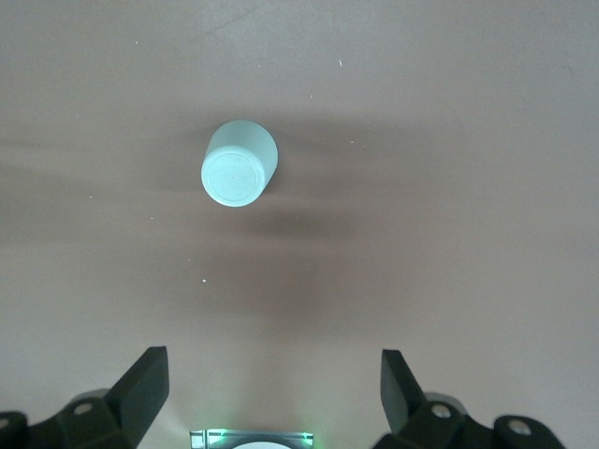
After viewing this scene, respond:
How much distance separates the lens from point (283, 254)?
0.444 meters

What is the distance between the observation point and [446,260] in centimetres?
45.3

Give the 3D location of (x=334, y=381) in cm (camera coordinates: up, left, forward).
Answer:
(-23.0, -4.8, 53.4)

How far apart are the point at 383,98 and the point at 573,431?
2.096ft

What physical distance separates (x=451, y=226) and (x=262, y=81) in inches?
10.74

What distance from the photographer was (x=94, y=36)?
0.342 meters

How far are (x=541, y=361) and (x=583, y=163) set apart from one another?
300mm

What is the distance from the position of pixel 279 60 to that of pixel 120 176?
0.214m

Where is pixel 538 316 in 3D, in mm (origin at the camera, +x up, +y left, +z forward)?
(-125, -326, 494)

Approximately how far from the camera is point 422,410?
0.107 metres

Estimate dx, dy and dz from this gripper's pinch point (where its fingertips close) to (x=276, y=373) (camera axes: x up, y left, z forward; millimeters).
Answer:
(-155, 26, 361)

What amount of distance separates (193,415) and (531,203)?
56.1 centimetres

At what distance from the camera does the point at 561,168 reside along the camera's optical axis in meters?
0.408

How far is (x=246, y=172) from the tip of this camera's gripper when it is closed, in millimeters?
188

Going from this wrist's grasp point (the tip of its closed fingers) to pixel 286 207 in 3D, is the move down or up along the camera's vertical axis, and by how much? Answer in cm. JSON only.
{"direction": "up", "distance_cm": 8.1}

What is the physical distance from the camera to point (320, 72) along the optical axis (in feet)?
1.183

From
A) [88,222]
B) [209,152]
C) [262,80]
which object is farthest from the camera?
[88,222]

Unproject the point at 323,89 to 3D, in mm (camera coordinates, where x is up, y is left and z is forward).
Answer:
(139, -22, 367)

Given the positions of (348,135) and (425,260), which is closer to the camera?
(348,135)

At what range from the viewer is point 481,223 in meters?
0.433

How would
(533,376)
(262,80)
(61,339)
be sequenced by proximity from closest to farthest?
(262,80)
(61,339)
(533,376)

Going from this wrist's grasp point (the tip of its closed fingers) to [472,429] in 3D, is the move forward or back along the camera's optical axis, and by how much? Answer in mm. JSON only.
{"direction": "back", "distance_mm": 61}

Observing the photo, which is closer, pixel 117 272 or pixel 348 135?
pixel 348 135

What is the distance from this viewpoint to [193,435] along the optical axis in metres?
0.577

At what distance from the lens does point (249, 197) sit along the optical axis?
0.326 metres

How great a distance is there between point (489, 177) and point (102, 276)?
0.479 meters

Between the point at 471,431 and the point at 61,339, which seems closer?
the point at 471,431
